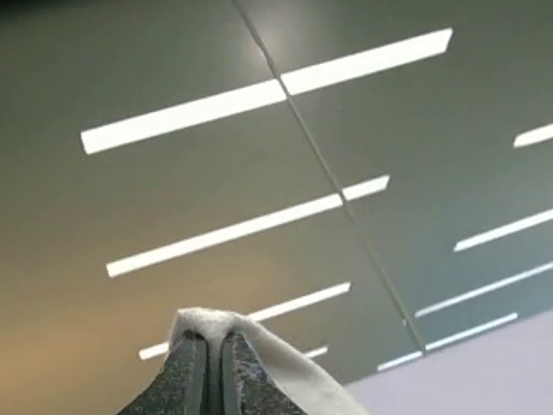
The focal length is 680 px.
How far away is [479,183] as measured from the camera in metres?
0.86

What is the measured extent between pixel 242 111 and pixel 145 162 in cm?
14.5

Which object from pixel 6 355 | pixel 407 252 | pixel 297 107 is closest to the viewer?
pixel 6 355

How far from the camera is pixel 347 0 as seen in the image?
999 millimetres

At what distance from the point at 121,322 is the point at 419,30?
1.879 ft

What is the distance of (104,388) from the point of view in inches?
28.66

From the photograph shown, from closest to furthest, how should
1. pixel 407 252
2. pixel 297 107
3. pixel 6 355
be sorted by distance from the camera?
pixel 6 355, pixel 407 252, pixel 297 107

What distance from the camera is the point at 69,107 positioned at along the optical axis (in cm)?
89.5

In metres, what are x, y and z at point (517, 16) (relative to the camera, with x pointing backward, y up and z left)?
(-0.996, 0.265, -0.335)

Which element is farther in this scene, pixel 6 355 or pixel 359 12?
pixel 359 12

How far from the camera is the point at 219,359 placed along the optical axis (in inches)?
4.93

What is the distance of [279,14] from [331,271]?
391 mm

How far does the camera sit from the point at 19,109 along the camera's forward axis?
89.1 centimetres

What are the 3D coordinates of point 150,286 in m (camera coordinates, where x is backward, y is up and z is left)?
(-0.784, -0.093, 0.148)

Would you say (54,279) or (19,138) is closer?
(54,279)

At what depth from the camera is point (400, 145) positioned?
0.89 meters

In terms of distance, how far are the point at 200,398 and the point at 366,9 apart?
95.1 centimetres

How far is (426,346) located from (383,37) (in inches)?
17.38

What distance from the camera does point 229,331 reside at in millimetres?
139

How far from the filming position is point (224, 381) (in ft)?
0.36

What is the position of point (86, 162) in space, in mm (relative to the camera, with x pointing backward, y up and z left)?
(-857, 57, 243)

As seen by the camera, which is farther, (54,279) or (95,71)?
(95,71)

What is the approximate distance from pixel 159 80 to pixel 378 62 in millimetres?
297
